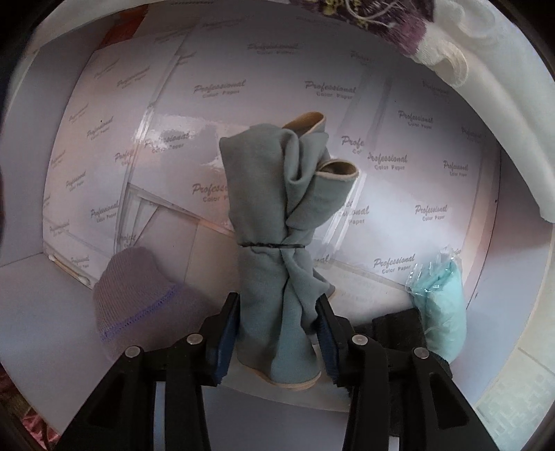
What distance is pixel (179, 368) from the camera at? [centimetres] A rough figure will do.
The camera is 6 cm from pixel (179, 368).
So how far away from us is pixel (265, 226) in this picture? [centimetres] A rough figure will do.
Pixel (265, 226) sits about 9 cm away.
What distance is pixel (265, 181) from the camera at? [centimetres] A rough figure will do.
9 cm.
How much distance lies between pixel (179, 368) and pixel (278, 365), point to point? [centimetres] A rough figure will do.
The distance is about 5 cm.
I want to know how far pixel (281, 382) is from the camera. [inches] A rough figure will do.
It's roughly 4 in from the lens.
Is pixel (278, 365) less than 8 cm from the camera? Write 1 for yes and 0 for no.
0
